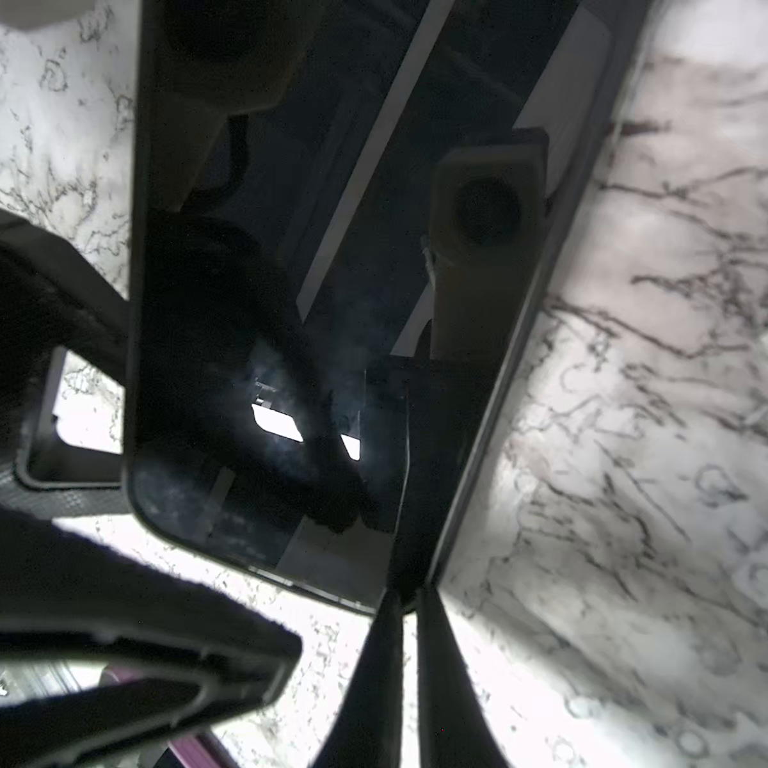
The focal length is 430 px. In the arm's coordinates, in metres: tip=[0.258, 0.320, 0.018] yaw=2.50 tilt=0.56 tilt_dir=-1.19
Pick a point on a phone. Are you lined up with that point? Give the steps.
Phone: pixel (368, 145)
Spot straight below the gripper: (429, 584)
Offset right in the image: about -0.007 m
Offset up in the image: about 0.091 m
Image right, in the arm's axes = (cos(yaw), sin(yaw)) = (cos(2.50), sin(2.50)) = (-0.801, 0.598)
Image up, in the arm's axes = (-sin(yaw), cos(yaw)) = (-0.598, -0.801)
Move = offset right * image right + offset up * image up = -0.007 * (-0.801, 0.598) + 0.091 * (-0.598, -0.801) = (-0.049, -0.077) m
New position = tip + move = (0.258, 0.320) + (-0.049, -0.077) = (0.209, 0.243) m
Length of the move = sqrt((-0.049)^2 + (-0.077)^2) = 0.091 m
Lined up (within 0.02 m)? 0.091 >= 0.02, so no
